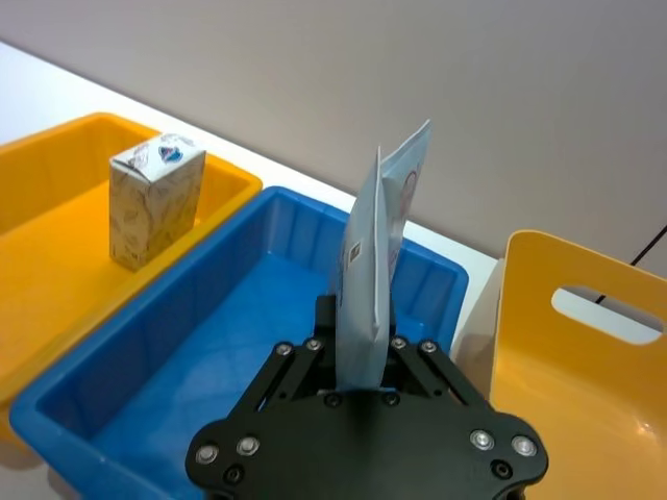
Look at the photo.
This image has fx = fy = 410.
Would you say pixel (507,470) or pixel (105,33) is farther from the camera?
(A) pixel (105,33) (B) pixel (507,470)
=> (A) pixel (105,33)
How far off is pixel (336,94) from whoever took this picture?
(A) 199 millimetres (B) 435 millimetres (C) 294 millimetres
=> (B) 435 millimetres
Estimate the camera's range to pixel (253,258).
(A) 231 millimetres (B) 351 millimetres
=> (B) 351 millimetres
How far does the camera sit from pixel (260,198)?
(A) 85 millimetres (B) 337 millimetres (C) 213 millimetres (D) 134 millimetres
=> (B) 337 millimetres
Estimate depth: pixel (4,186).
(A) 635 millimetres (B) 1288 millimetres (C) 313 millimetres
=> (C) 313 millimetres
